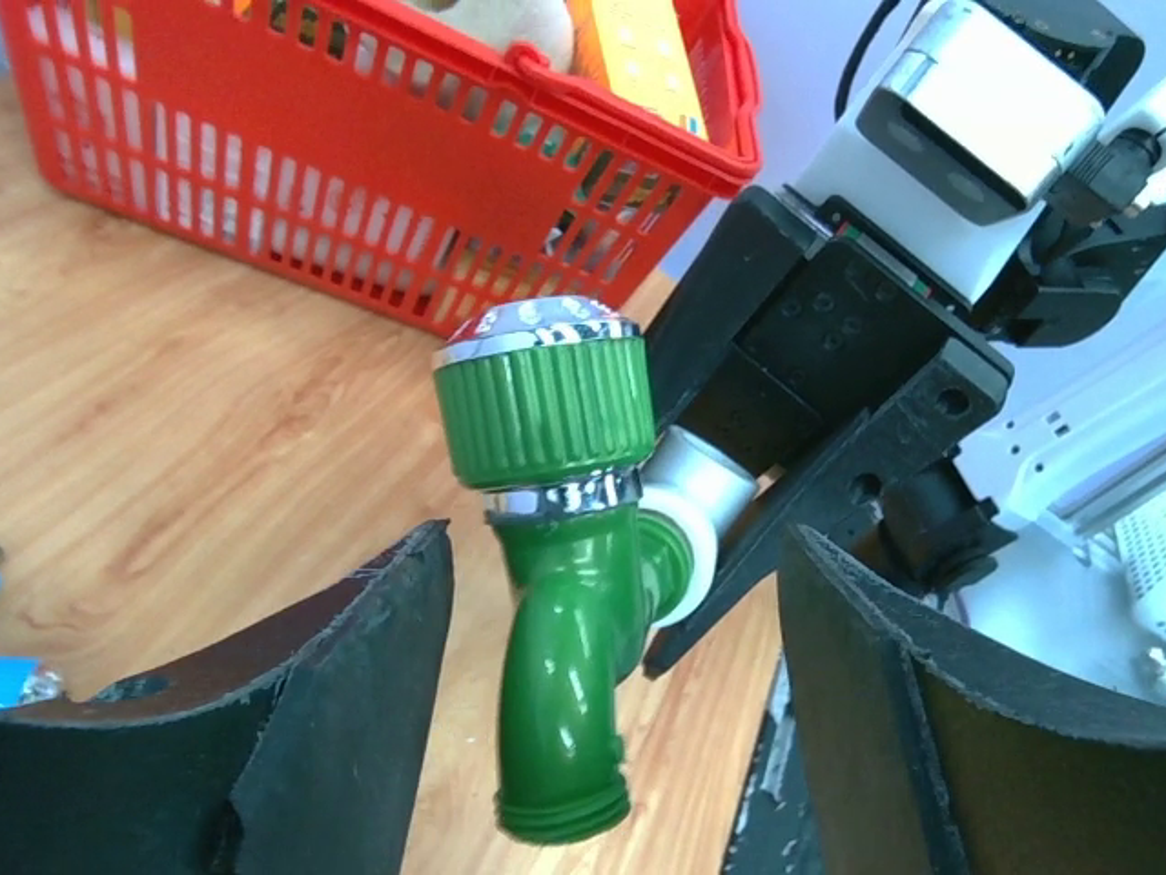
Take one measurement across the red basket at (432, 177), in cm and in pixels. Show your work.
True span ≈ 45.7 cm
Opposite edges: (40, 167), (756, 167)
Apparent span = 756 - 40 = 716 px
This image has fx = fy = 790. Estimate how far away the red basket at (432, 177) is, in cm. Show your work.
Depth = focal length · true span / apparent span = 790 · 45.7 / 716 = 50.4 cm
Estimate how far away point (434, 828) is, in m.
0.393
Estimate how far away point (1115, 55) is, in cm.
22.2
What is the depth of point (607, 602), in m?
0.132
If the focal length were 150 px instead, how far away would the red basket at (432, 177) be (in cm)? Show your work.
Depth = focal length · true span / apparent span = 150 · 45.7 / 716 = 9.6 cm
